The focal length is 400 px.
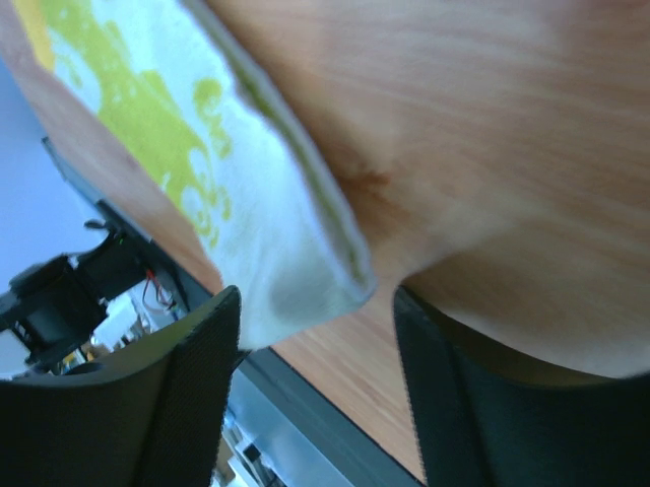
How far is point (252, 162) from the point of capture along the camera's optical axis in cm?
14.7

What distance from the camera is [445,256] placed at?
4.70 inches

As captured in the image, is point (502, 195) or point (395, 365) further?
point (395, 365)

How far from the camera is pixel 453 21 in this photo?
80 millimetres

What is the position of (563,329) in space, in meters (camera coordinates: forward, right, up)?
(0.102, 0.064, -0.023)

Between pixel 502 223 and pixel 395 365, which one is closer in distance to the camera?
pixel 502 223

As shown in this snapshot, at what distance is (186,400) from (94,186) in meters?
0.516

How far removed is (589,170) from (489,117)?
0.023 meters

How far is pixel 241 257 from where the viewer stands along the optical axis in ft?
0.637

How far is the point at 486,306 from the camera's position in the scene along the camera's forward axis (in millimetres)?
118

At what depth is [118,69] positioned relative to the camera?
189 mm

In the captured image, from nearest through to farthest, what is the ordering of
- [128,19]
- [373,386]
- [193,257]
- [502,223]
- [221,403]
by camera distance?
[502,223] < [221,403] < [128,19] < [373,386] < [193,257]

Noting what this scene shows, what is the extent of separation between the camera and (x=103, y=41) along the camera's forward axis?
0.184m

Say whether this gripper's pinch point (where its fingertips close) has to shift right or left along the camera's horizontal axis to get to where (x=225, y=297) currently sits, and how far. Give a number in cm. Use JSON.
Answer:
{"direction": "left", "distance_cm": 3.0}

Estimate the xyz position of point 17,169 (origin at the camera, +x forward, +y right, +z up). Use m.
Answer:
(0.611, -0.476, 0.113)

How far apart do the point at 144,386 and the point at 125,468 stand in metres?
0.014

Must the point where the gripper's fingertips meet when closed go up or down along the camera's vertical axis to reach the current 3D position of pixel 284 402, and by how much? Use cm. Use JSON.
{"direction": "down", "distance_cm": 13.2}

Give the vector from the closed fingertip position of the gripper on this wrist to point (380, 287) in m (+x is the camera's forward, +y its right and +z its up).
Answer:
(0.005, 0.024, 0.002)

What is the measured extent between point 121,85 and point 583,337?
0.220 m

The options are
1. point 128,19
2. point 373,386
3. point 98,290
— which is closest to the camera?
point 128,19

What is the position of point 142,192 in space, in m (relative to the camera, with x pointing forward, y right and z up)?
(0.349, -0.158, 0.044)

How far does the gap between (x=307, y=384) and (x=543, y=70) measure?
0.881 ft

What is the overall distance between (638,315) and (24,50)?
0.510 m

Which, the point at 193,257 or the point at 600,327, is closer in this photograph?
the point at 600,327

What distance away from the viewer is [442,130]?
0.096 meters

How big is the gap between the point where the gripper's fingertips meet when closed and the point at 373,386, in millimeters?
90

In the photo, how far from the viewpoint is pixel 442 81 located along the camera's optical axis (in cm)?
8.9
